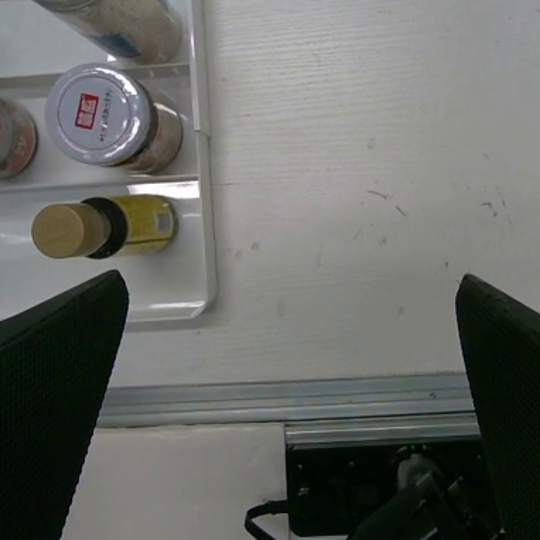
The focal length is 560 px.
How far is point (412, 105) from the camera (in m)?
0.43
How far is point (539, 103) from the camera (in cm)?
42.2
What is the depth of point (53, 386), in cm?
10.9
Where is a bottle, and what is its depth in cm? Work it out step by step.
Position in the image: (132, 224)
Edges: (102, 198), (105, 257)
Apparent size = √((105 − 102)² + (257 − 198)²) = 59 px
Real size ≈ 3.4 cm
Distance from the camera = focal length × real size / apparent size = 560 × 3.4 / 59 = 32.3 cm
